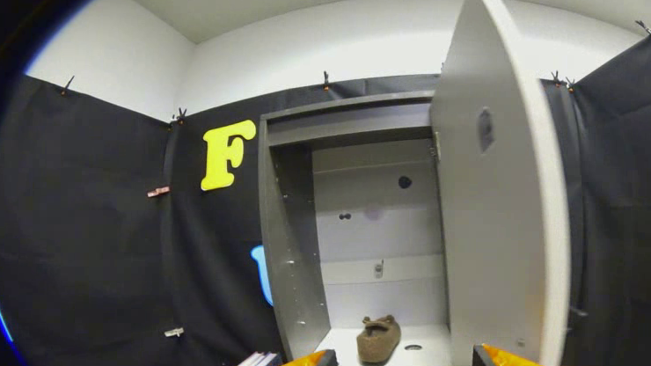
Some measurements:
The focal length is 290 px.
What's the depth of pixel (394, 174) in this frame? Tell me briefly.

Maybe 0.802 m.

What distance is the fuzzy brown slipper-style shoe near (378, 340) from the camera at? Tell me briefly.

Depth: 0.529 m.

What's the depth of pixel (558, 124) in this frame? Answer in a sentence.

Its depth is about 0.896 m.

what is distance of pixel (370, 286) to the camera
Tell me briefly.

Depth: 0.759 m.

